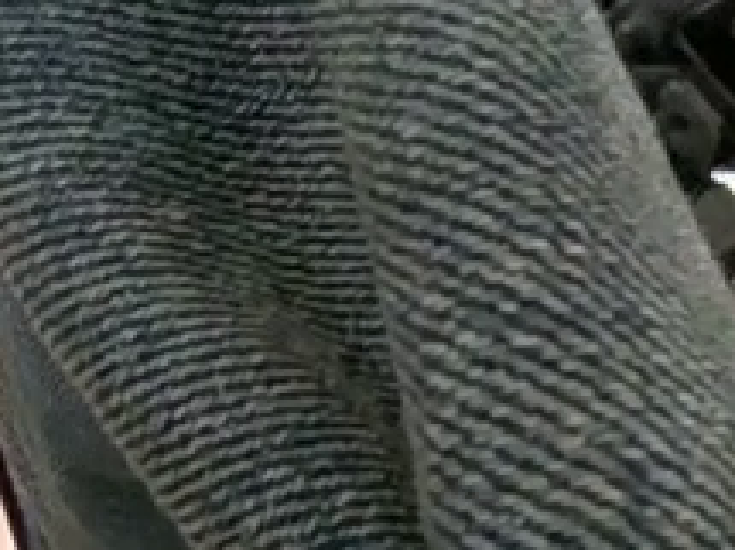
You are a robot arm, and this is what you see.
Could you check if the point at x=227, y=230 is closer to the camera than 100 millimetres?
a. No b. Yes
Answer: b. Yes
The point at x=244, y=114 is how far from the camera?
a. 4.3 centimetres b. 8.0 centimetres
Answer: b. 8.0 centimetres
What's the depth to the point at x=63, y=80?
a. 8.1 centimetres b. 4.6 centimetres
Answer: a. 8.1 centimetres
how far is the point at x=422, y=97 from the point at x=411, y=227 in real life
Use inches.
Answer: 0.3 inches
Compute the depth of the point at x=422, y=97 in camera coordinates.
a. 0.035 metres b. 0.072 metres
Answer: b. 0.072 metres
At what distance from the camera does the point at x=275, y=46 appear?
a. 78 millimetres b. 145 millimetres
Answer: a. 78 millimetres
